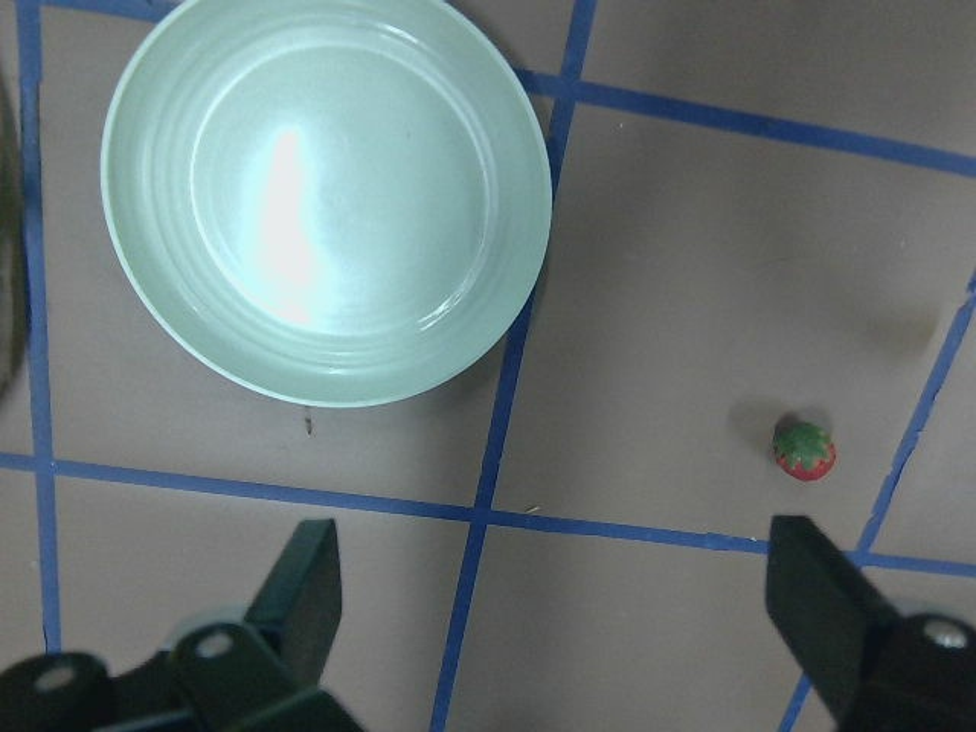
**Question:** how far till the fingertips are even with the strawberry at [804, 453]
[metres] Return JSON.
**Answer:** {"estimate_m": 0.215}

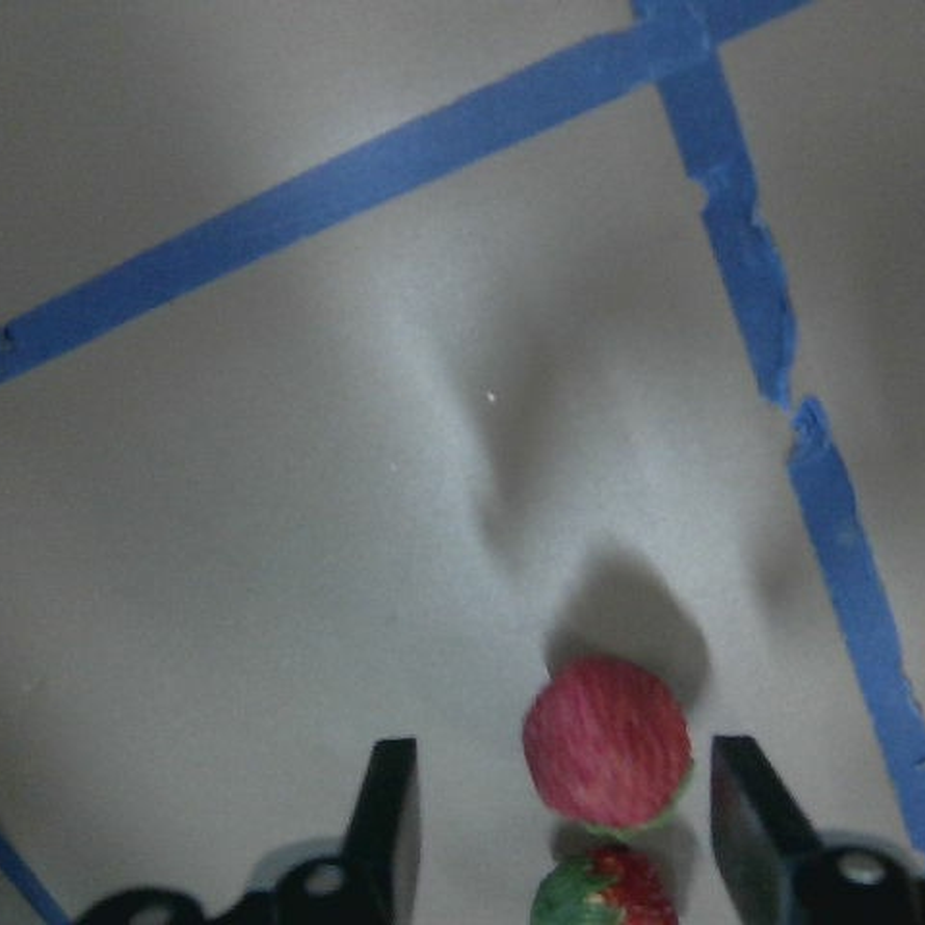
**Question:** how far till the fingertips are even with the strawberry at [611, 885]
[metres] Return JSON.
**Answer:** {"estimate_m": 0.028}

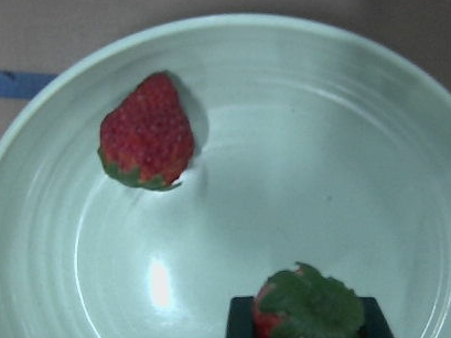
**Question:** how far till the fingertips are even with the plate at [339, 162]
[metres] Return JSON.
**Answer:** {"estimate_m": 0.038}

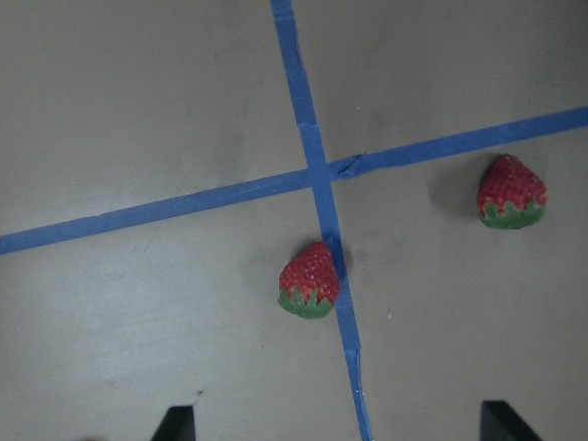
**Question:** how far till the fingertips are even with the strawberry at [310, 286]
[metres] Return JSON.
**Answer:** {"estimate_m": 0.071}

